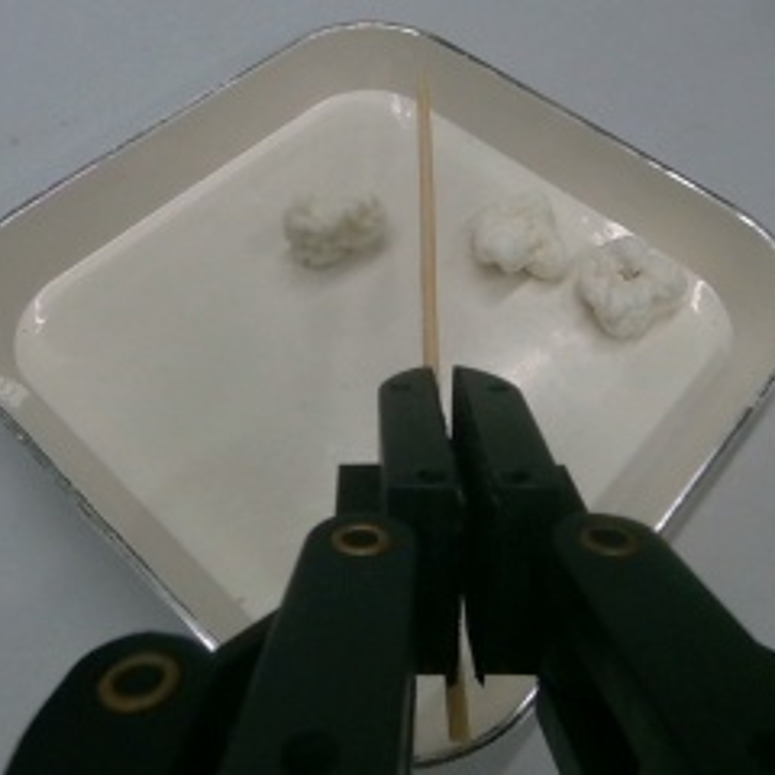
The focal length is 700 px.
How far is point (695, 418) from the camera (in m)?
0.15
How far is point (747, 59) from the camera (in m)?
0.23
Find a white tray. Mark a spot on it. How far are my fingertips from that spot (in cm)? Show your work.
Where the fingertips would meet: pixel (435, 427), depth ≈ 11.2 cm
White tray: pixel (179, 360), depth ≈ 16.0 cm
Forward = object depth - fingertip depth = 16.0 - 11.2 = 4.8 cm
Right of the fingertips ≈ -5.4 cm
Down from the fingertips ≈ -1.3 cm
Total distance = √(forward² + right² + down²) = √(4.8² + (-5.4)² + (-1.3)²) = 7.3 cm
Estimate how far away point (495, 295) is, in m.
0.17
